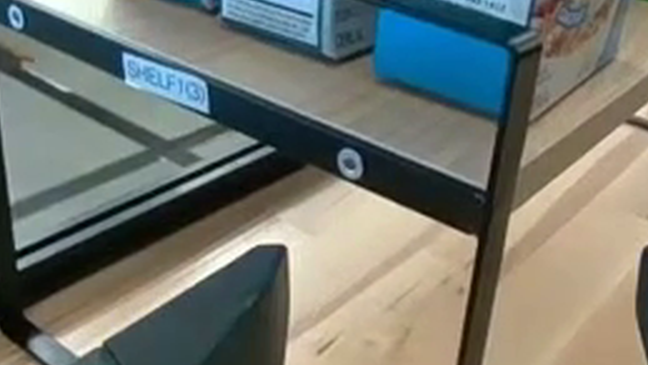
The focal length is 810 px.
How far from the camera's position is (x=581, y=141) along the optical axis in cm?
20.0

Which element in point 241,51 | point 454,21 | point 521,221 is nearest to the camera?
point 454,21

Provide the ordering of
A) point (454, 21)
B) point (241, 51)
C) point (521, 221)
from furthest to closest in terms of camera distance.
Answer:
point (521, 221) > point (241, 51) > point (454, 21)

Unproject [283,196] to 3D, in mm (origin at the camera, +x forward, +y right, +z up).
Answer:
(442, -20, -7)

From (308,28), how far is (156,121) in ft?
7.568

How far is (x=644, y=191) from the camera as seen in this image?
1.517 ft

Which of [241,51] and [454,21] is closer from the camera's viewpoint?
[454,21]

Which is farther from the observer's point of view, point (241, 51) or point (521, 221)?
point (521, 221)

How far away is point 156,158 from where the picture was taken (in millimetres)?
2268

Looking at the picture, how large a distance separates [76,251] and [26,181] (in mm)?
1854

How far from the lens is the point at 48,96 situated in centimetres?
257.0

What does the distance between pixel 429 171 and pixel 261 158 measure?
0.964 ft

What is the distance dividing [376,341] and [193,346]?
272 mm

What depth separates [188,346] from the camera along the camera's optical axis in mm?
77

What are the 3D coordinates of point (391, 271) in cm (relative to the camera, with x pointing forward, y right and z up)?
(38.5, 3.3, -4.2)

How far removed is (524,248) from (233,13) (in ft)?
0.777

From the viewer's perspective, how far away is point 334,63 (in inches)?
8.23

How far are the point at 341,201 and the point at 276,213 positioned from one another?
0.120ft

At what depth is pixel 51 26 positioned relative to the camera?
23.0cm

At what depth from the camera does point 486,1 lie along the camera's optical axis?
0.169 m

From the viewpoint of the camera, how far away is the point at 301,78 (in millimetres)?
200

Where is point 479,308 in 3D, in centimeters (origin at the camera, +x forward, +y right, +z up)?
(17.5, 3.4, -2.7)
